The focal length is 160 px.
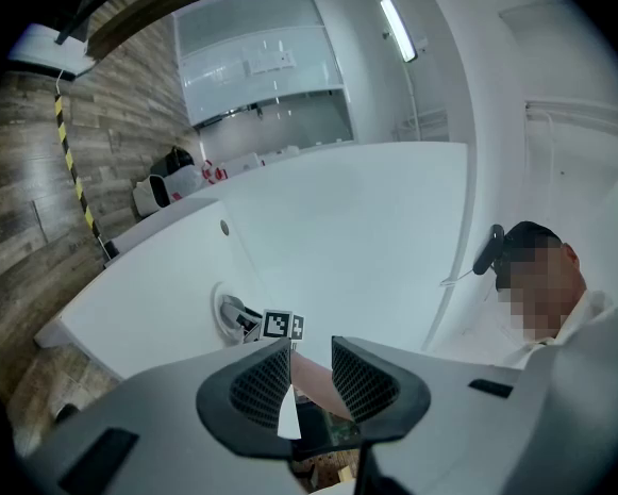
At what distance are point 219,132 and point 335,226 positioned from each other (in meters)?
2.865

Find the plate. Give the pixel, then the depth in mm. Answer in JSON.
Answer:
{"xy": [217, 311], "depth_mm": 342}

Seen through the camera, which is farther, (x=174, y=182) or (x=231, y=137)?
(x=231, y=137)

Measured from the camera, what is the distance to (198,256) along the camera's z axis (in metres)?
0.350

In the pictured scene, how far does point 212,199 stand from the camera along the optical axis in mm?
592

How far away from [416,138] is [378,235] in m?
2.286

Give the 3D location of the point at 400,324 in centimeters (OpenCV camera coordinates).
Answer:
(82.5, 68.9, 123.5)

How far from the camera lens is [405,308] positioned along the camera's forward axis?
1.140m

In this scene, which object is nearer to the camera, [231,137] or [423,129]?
[423,129]

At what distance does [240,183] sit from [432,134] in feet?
8.540

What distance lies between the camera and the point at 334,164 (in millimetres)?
629

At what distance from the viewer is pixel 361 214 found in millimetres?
741

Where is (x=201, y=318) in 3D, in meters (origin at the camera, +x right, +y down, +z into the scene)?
(-0.226, 0.146, 0.283)

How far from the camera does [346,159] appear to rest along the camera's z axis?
627 millimetres

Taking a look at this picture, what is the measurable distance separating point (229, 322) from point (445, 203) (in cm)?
124.3

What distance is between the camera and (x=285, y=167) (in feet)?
1.977

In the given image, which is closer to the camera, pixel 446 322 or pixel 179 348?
pixel 179 348

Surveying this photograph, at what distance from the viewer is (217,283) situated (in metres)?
0.398
